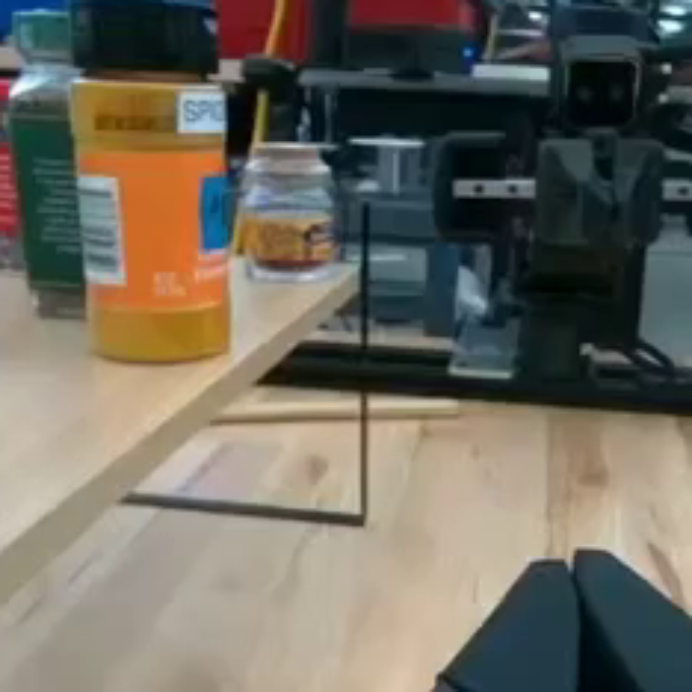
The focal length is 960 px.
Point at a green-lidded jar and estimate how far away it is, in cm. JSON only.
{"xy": [39, 96], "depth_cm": 33.8}
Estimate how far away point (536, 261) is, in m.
0.706
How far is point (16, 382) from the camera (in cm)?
29.0
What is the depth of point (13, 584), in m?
0.201
